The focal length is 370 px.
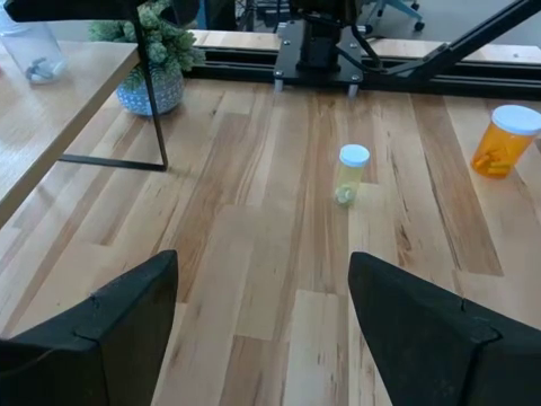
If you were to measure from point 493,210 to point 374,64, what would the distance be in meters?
0.289

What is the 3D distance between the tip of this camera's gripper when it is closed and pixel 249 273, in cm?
21.7

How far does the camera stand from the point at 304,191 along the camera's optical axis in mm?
396

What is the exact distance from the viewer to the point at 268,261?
0.332 meters

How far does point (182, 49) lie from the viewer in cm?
44.1

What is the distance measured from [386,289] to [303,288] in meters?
0.231

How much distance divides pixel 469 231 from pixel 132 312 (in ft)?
1.202

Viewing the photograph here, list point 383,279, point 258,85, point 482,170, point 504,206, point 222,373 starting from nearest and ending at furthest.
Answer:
point 383,279, point 222,373, point 504,206, point 482,170, point 258,85

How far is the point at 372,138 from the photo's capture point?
0.465 m

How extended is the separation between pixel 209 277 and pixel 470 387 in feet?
0.885

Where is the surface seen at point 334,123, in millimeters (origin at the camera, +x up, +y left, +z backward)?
(104, -82, -486)

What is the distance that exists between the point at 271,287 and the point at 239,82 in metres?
0.358

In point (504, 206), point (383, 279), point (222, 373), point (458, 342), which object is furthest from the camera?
point (504, 206)

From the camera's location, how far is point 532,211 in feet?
1.258

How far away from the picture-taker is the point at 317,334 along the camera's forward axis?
285 mm

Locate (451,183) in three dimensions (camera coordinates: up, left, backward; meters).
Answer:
(0.021, -0.193, -0.410)

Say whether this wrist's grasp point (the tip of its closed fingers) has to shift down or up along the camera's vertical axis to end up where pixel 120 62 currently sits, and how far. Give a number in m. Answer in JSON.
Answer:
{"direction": "up", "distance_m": 0.134}

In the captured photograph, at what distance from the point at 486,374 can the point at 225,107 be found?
19.14 inches

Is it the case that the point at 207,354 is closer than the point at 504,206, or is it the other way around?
the point at 207,354

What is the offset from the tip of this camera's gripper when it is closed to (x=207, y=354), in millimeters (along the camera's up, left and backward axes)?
(-94, 48, -161)

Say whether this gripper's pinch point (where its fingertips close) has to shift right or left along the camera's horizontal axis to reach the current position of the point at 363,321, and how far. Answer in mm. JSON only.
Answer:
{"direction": "right", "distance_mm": 24}

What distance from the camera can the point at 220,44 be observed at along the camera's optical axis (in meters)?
0.625

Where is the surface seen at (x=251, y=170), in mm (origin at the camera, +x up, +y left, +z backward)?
(36, 22, -416)

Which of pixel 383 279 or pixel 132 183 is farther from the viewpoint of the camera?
pixel 132 183

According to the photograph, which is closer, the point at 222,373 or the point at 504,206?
the point at 222,373

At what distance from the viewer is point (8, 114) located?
0.765 feet

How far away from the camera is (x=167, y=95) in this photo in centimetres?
46.4
